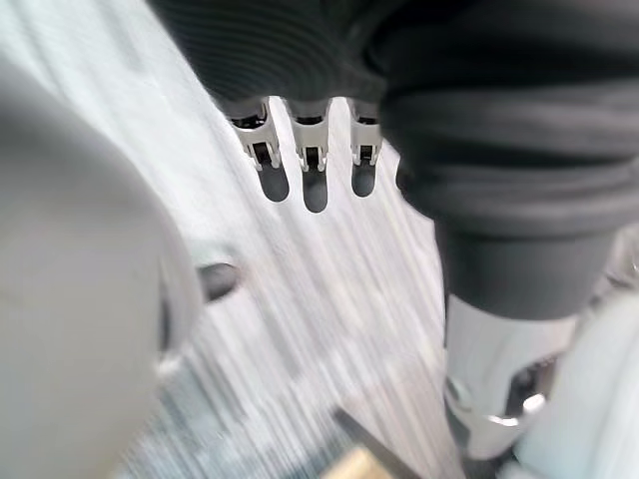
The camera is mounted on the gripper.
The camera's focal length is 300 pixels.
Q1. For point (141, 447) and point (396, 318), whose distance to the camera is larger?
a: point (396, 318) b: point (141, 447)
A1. a

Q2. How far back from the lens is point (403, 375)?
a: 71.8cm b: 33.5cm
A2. a

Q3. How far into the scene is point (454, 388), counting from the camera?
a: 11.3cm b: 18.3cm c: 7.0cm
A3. c

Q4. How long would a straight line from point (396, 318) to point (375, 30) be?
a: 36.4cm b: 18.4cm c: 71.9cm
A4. c

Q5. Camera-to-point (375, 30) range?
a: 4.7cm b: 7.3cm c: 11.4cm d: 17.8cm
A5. a

